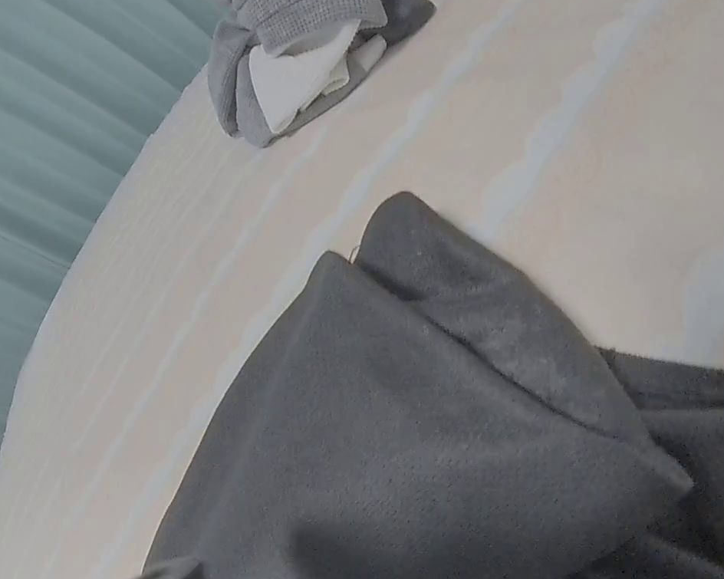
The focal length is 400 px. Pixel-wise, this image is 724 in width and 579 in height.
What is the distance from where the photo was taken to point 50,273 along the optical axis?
1.299 meters

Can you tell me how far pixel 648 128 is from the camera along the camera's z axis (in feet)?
0.376

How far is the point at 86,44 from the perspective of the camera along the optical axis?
1.031m

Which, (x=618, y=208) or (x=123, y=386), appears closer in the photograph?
(x=618, y=208)

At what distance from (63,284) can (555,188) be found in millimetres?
1327

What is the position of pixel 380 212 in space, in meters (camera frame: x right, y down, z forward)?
(0.008, -0.034, 0.176)

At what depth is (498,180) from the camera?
0.474 ft

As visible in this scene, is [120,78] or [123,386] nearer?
[123,386]

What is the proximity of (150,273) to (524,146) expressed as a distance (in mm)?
356

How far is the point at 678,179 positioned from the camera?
101 mm

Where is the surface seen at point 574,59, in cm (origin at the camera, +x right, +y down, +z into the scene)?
(8.9, -9.9, 14.9)

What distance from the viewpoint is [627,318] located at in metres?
0.094

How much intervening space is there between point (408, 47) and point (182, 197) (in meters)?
0.289

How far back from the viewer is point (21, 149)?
106.8 cm

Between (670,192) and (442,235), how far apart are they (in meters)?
0.077

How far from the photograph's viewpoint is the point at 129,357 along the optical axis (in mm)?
312

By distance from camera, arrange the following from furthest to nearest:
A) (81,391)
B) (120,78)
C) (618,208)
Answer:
(120,78) > (81,391) > (618,208)

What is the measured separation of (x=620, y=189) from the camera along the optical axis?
0.369 feet

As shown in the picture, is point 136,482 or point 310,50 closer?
point 136,482

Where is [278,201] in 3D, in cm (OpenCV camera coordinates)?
(-5.2, -5.6, 24.9)

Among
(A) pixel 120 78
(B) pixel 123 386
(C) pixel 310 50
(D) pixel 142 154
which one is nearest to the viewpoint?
(C) pixel 310 50

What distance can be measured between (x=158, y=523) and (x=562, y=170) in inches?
9.89

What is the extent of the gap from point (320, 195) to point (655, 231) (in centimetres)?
16.0
